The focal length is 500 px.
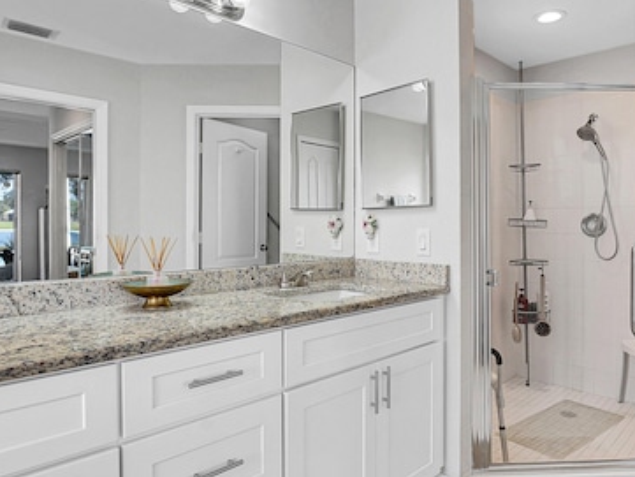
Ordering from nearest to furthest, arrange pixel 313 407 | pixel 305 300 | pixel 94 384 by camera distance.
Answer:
pixel 94 384 < pixel 313 407 < pixel 305 300

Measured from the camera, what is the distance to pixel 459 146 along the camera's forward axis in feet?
6.68

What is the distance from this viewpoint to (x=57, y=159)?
1618 mm

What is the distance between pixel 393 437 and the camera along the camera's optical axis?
186cm

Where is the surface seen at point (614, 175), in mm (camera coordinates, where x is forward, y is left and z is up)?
(2301, -1446, 307)

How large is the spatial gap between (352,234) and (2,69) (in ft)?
5.11

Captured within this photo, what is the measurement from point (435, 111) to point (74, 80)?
1385 millimetres

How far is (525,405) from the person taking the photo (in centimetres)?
261

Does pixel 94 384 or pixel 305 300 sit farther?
pixel 305 300

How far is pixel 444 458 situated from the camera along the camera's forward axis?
6.98ft

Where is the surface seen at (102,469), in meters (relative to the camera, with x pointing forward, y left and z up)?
(1.15, 0.47, -0.51)

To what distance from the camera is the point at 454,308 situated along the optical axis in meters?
2.08

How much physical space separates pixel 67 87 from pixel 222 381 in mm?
1071

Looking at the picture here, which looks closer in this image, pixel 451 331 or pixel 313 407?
pixel 313 407

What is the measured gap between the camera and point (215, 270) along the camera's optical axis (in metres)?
2.04

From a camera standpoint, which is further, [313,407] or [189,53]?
[189,53]

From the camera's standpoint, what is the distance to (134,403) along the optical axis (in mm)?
1195

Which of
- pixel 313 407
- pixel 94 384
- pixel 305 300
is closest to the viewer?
pixel 94 384

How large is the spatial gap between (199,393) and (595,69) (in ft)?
11.6

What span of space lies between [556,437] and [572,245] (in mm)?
995

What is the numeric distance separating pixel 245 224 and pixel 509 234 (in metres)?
1.25

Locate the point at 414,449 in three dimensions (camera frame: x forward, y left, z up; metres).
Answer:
(1.97, -0.39, -0.83)

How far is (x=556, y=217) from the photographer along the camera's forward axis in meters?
2.44
